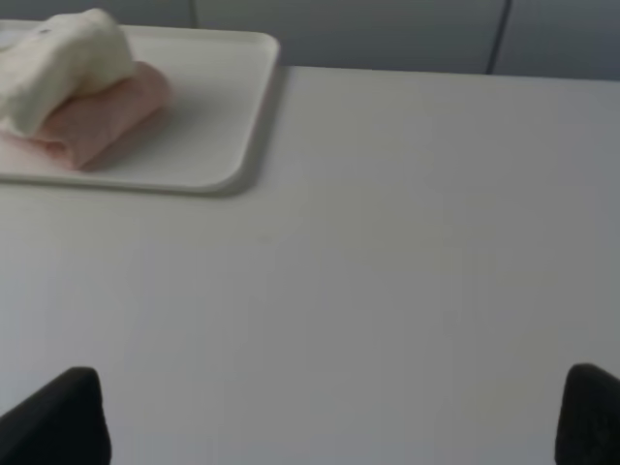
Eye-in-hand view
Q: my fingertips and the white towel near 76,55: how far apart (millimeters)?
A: Roughly 449 millimeters.
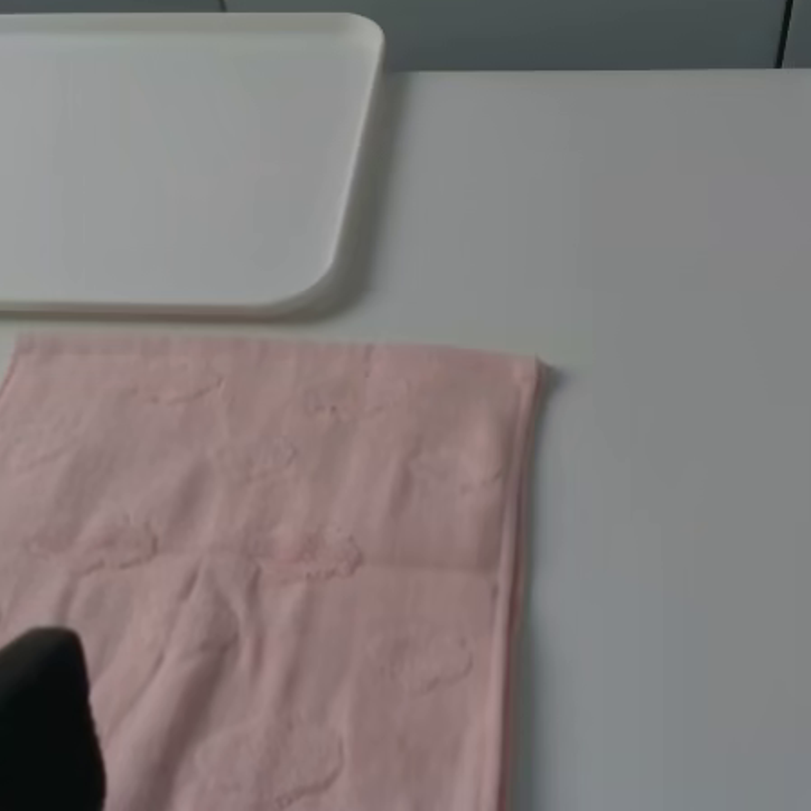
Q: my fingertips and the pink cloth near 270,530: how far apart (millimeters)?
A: Roughly 322 millimeters.
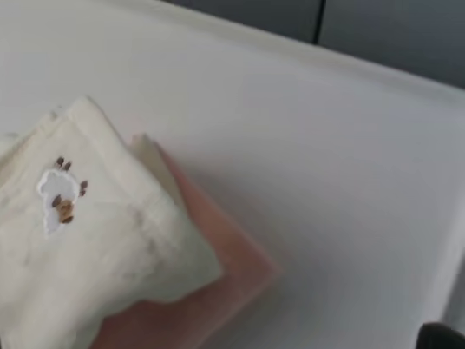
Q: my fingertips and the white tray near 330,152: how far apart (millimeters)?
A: Roughly 210 millimeters.
